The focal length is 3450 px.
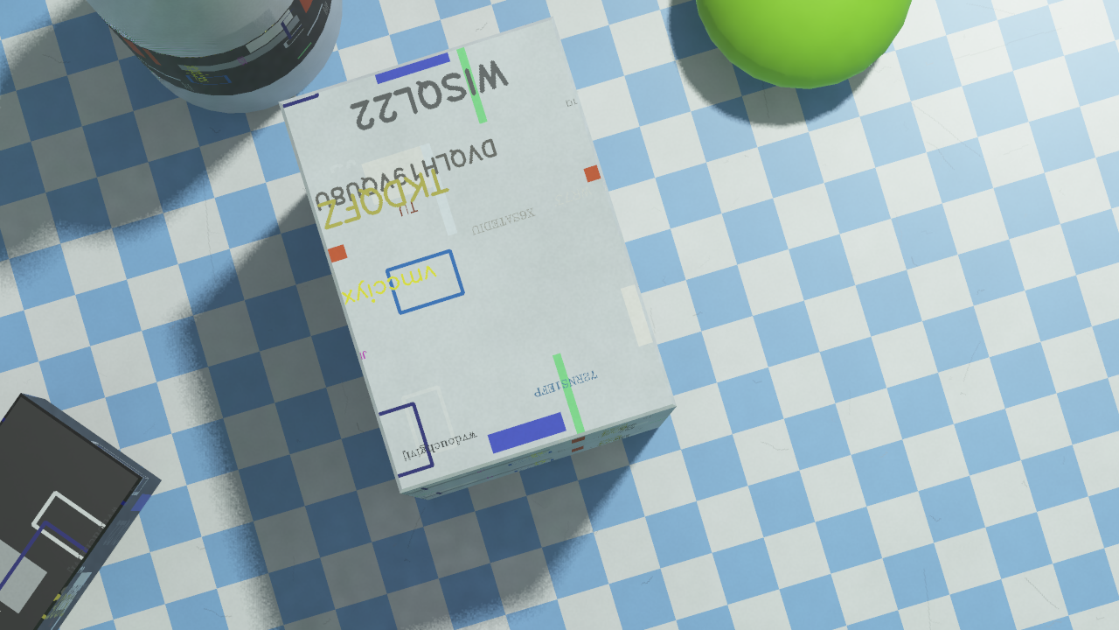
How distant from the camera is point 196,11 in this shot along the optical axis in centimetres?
82.1

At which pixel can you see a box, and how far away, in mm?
(479, 261), 809 mm

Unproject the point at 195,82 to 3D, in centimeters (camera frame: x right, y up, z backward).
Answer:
(-9.6, 6.1, -90.8)

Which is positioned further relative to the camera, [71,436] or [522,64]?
[71,436]

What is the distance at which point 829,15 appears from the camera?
920 millimetres

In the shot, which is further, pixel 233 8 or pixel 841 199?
pixel 841 199

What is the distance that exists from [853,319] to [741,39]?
0.09 m

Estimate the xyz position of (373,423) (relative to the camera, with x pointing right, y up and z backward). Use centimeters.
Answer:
(-5.2, -3.0, -96.7)

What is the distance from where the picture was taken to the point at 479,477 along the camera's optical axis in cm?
89.1

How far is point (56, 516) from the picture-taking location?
92.1 centimetres

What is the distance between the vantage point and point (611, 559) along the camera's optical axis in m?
0.96

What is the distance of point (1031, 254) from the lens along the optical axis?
0.97 metres

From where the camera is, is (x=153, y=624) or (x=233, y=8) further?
(x=153, y=624)

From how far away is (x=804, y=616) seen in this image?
963 millimetres

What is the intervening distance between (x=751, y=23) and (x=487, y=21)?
0.285ft

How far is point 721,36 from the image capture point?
3.072ft

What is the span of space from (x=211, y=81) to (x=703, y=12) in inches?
5.39
